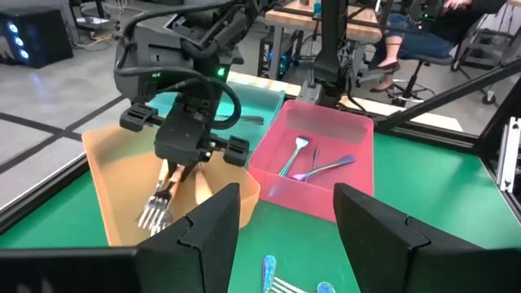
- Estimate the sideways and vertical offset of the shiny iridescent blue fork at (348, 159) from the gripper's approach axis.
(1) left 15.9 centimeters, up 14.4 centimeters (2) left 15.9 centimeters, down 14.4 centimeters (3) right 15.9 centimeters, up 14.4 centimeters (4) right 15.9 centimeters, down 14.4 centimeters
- 4
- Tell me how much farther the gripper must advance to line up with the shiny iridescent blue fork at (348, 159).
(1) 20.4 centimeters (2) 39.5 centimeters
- 2
